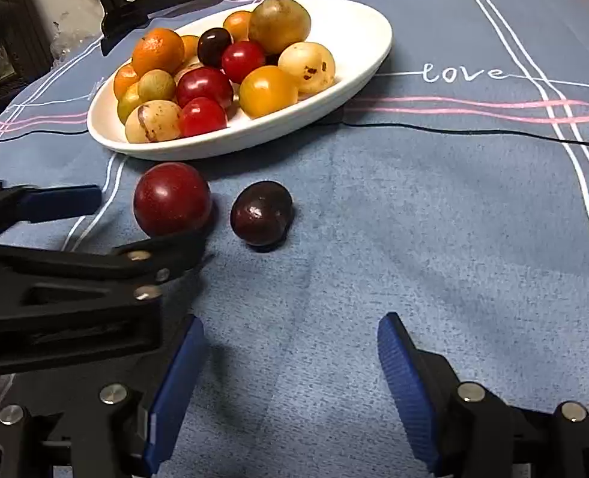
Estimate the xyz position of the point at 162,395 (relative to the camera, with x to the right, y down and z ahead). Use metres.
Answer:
(-0.030, 0.036, 0.075)

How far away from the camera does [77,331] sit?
0.096m

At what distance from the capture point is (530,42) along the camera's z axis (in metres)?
0.245

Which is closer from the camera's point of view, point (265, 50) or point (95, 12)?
point (265, 50)

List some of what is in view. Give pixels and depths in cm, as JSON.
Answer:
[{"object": "cloth", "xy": [478, 207], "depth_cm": 16.2}, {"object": "plate", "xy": [356, 35], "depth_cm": 27.3}]

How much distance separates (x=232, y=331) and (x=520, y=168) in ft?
0.550

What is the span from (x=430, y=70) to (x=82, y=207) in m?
0.256

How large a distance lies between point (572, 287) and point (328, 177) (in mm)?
135

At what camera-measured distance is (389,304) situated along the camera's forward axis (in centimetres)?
14.4

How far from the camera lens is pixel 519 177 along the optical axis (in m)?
0.166

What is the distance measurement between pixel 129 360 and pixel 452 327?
0.138 metres

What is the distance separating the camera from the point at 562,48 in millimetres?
231

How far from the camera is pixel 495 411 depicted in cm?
6.6

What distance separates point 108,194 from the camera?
0.234 meters

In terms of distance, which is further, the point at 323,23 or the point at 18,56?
the point at 18,56

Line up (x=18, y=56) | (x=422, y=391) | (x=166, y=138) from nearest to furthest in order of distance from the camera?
(x=422, y=391) → (x=166, y=138) → (x=18, y=56)

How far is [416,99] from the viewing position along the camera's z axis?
0.224 meters

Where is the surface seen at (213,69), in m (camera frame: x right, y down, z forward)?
(-0.055, -0.115, 0.228)
